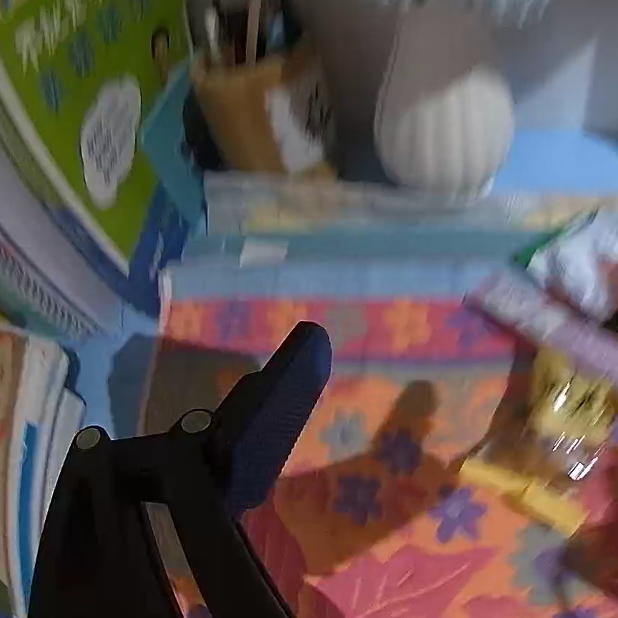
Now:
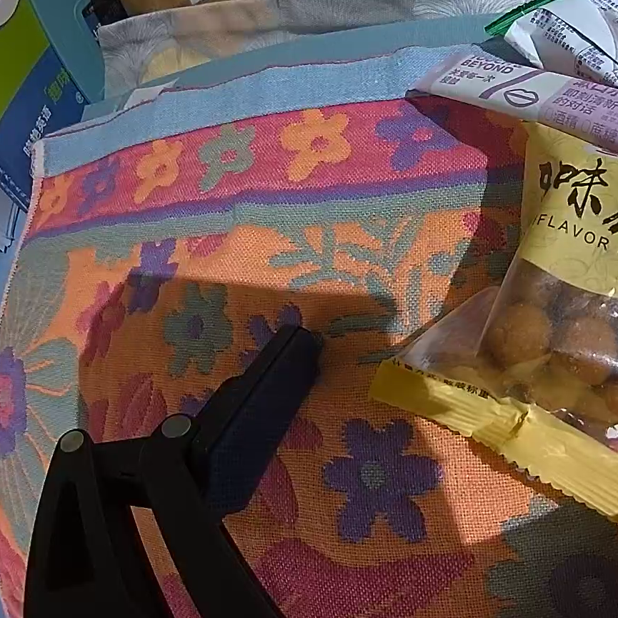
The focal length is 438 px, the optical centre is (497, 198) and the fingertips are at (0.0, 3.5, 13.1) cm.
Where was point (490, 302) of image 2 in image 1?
[516, 435]
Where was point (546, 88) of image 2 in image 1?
[550, 323]
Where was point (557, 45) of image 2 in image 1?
[559, 276]
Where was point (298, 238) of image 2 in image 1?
[406, 387]
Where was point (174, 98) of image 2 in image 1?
[295, 269]
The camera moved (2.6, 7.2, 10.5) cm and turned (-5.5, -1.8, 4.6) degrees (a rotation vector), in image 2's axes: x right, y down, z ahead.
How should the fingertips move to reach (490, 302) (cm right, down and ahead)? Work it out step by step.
Match in image 1: (516, 435)
Lens distortion: too large to triangulate
Depth ≈ 9.6 cm
Right of the camera = (x − centre x) × depth / focal length = (490 − 497) × 9.6 / 438 = -0.2 cm
Down from the camera = (y − centre y) × depth / focal length = (302 − 198) × 9.6 / 438 = 2.3 cm
Offset = (right, down, depth) − fingertips = (-0.2, 2.3, 9.6) − (0.0, 3.5, 13.1) = (-0.2, -1.2, -3.5) cm
Between the fingers? no
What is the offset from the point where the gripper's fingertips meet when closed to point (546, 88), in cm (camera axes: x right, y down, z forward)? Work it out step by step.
Match in image 1: (550, 323)
Lens distortion: small
With the camera's turn undone = (550, 323) rotated by (5.5, 1.8, -4.6) degrees = (571, 274)
Shift in y = 274 − 88 = 186 px
Pixels from centre = 274 − 198 = 76 px
Depth = (focal length × move down − pixels from centre × move ahead) / shift = (438 × 7.2 − 76 × 10.5) / 186 = (3153.6 − 798) / 186 = 2355.6 / 186 = 12.7 cm
Right of the camera = (x − centre x) × depth / focal length = (546 − 497) × 12.7 / 438 = 1.4 cm
Down from the camera = (y − centre y) × depth / focal length = (88 − 198) × 12.7 / 438 = -3.2 cm
Offset = (right, down, depth) − fingertips = (1.4, -3.2, 12.7) − (0.0, 3.5, 13.1) = (1.4, -6.7, -0.4) cm
Between the fingers? no
